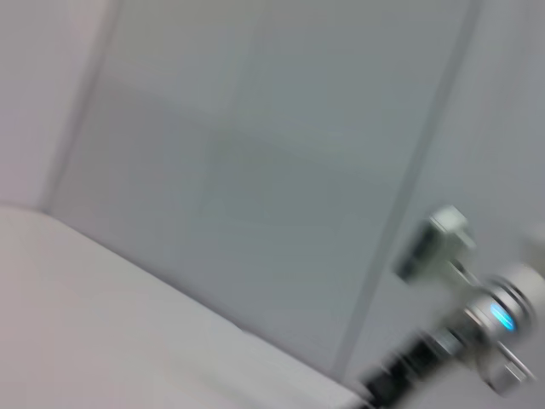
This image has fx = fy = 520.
Along the camera's viewing axis, the point at (100, 112) is 116.6 cm out.
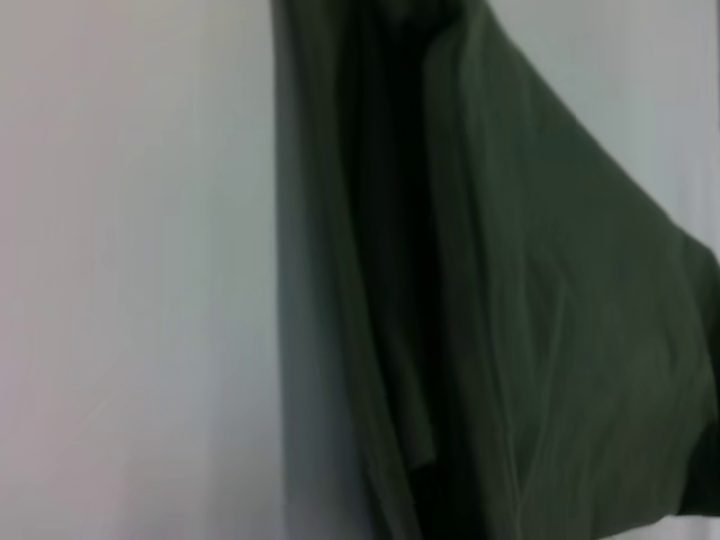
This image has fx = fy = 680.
Along the camera's viewing axis, the point at (294, 55) is 19.8 cm out.
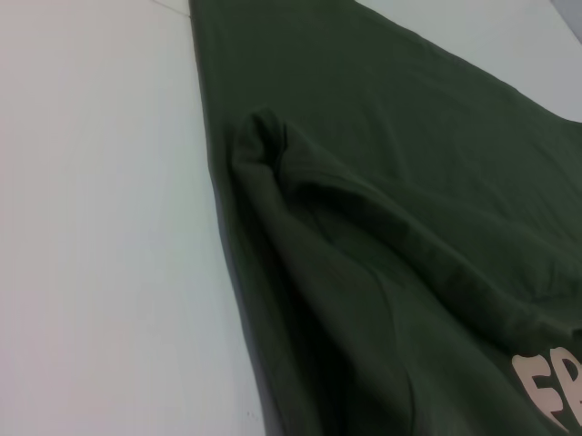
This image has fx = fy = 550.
Along the camera's viewing axis, the point at (502, 151) is 47.8 cm out.
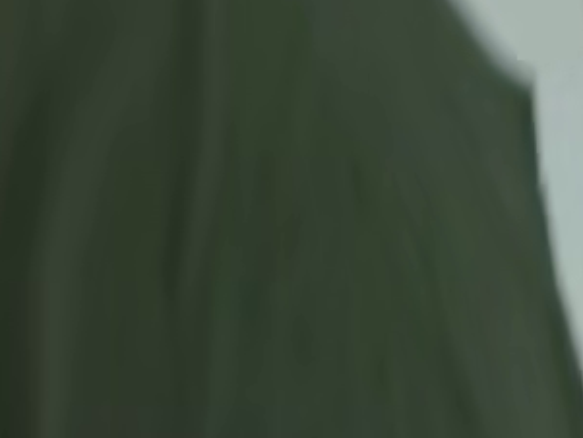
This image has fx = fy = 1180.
Along the camera's viewing axis, the point at (442, 218) is 57.3 cm out.
